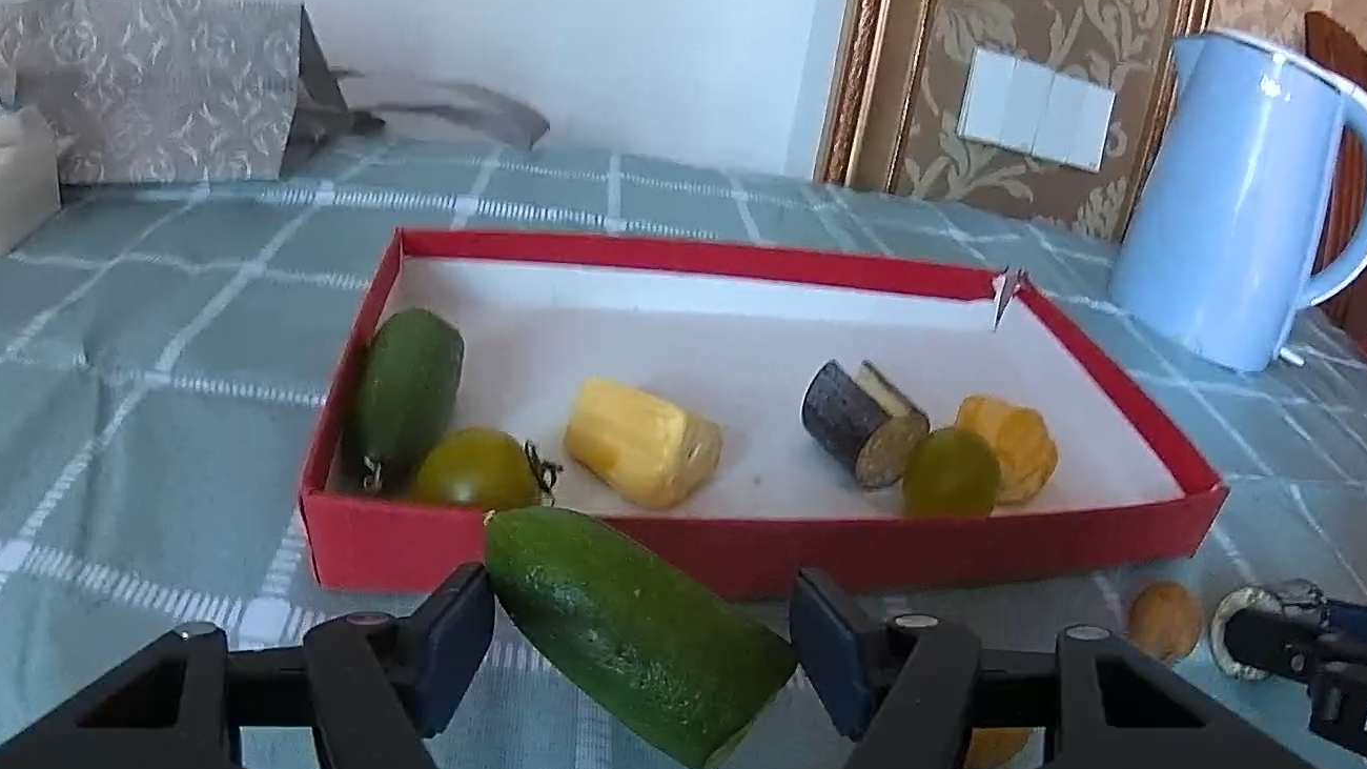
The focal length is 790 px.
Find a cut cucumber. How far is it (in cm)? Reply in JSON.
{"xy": [636, 633], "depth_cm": 13.0}
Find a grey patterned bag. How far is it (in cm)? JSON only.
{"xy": [151, 86], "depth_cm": 41.8}
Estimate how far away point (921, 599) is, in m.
0.227
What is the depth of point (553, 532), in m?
0.145
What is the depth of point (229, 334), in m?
0.303
